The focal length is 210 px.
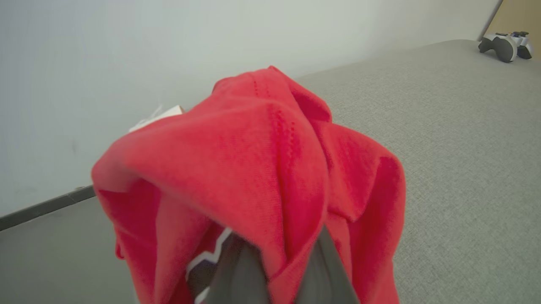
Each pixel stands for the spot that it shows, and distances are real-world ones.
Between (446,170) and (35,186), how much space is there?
3.213 feet

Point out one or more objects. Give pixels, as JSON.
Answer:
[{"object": "red clothing", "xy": [253, 168]}, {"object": "game controller", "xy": [505, 42]}]

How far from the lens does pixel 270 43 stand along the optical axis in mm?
594

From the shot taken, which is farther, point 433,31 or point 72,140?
point 433,31

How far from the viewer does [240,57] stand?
0.589 metres

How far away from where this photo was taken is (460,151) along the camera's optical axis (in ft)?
0.904

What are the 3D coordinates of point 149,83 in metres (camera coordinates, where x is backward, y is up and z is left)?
(-0.540, 0.221, 0.318)

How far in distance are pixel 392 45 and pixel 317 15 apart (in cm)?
37.4

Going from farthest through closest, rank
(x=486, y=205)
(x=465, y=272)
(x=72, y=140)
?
(x=72, y=140) → (x=486, y=205) → (x=465, y=272)

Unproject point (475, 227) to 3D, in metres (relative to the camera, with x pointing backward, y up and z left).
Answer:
(-0.203, -0.060, -0.206)

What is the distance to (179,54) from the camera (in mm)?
524

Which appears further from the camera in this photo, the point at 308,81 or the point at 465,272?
the point at 308,81

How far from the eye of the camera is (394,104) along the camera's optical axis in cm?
34.8

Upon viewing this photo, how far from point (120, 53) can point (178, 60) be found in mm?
125

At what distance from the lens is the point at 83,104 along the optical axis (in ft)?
1.667

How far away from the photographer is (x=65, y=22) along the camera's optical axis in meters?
0.394

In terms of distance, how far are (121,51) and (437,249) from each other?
0.669 meters

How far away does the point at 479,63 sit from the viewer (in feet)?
1.448
